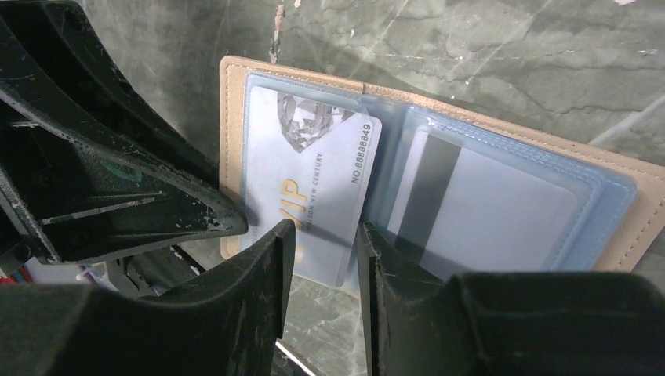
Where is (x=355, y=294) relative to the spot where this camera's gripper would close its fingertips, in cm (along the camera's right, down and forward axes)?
(1.4, 3.7, 2.5)

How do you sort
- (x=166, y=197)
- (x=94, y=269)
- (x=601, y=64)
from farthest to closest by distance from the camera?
(x=94, y=269), (x=166, y=197), (x=601, y=64)

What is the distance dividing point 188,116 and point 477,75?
0.561 ft

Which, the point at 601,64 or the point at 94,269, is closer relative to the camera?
the point at 601,64

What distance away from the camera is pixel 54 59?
0.14 metres

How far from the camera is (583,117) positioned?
0.331 ft

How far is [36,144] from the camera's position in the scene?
0.431ft

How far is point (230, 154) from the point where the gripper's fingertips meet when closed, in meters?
0.05

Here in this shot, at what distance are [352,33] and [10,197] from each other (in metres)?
0.14

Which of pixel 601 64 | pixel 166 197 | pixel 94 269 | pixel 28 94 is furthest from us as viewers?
pixel 94 269

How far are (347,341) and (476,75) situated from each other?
0.15 metres

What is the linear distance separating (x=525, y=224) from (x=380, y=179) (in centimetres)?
5.3

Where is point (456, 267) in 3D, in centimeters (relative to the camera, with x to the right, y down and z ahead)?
(4.4, 3.1, 12.8)

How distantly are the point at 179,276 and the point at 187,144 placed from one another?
0.541 feet

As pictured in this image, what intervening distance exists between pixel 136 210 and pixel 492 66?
0.15m

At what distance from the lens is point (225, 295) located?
67 mm

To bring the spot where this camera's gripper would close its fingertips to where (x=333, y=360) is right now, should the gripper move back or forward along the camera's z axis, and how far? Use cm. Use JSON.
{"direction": "forward", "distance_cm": 5.3}

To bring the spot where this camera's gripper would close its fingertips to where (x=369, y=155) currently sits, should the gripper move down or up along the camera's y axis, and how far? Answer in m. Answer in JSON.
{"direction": "up", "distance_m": 0.030}

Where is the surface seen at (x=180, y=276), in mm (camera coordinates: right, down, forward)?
(-131, 75, 280)

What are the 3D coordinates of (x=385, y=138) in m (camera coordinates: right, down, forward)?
(0.017, -0.018, 0.127)

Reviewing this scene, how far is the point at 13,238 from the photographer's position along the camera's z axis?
139 millimetres

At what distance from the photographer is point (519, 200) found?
111 mm

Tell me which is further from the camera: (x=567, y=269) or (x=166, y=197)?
(x=166, y=197)

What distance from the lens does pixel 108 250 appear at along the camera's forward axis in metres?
0.15

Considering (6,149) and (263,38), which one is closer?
(6,149)

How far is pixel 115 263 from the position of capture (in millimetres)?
336

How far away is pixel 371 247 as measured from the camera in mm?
106
